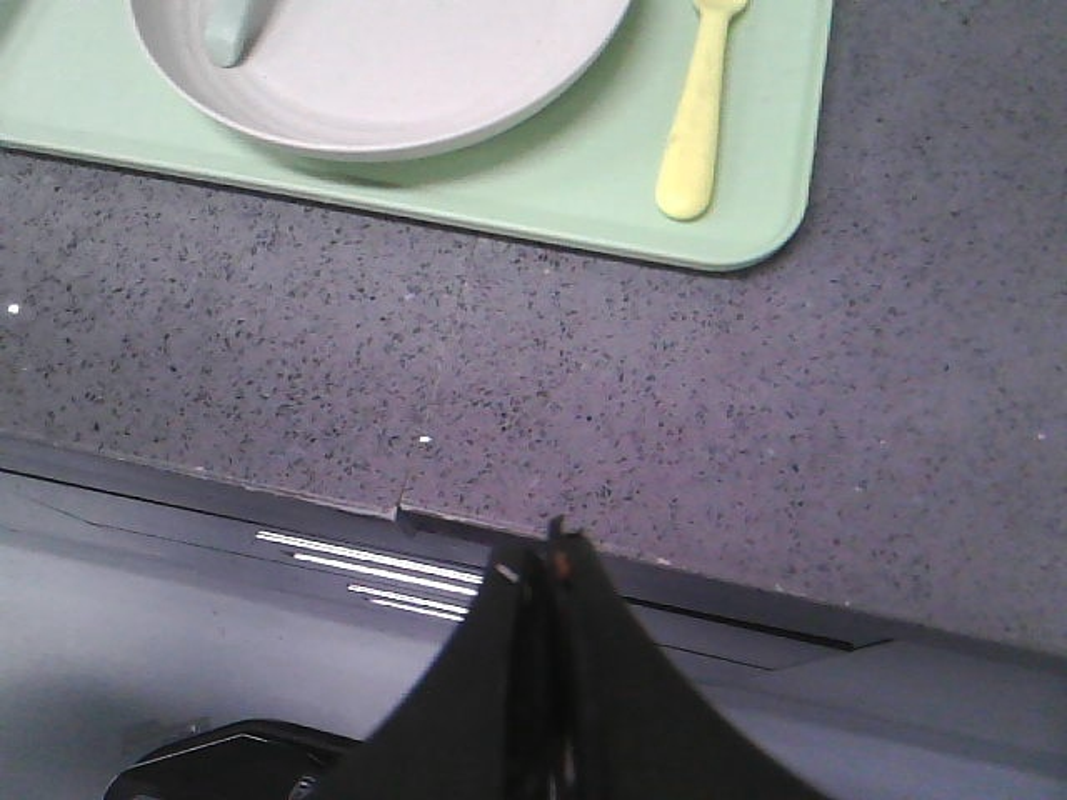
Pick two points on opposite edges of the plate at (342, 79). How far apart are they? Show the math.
Physical size ≈ 16.4 cm
Edges: (169, 80), (574, 80)
Size in the image = 574 - 169 = 405 px
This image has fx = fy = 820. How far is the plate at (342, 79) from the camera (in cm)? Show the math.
Depth = focal length · physical size / size in the image = 820 · 16.4 / 405 = 33.2 cm
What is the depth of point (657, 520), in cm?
28.9
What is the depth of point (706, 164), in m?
0.33
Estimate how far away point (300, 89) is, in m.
0.36
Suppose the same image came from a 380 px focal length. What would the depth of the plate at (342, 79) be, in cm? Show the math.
Depth = focal length · physical size / size in the image = 380 · 16.4 / 405 = 15.4 cm
